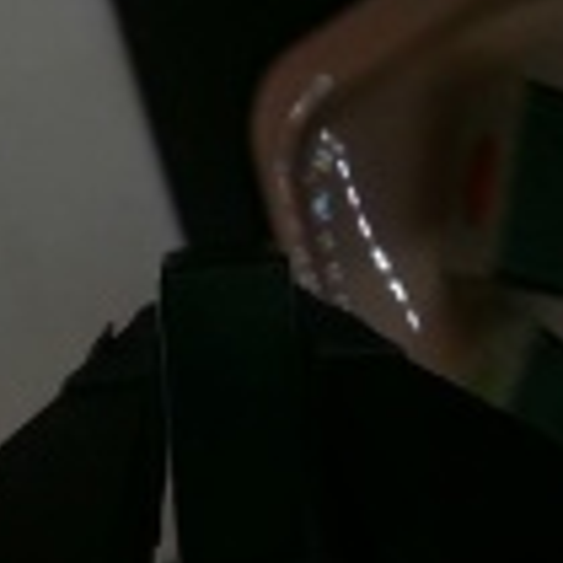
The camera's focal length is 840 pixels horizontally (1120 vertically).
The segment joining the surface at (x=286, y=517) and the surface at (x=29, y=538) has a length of 4 cm.
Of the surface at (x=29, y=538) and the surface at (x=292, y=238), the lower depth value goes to the surface at (x=29, y=538).
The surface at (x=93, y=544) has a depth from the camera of 8 cm.
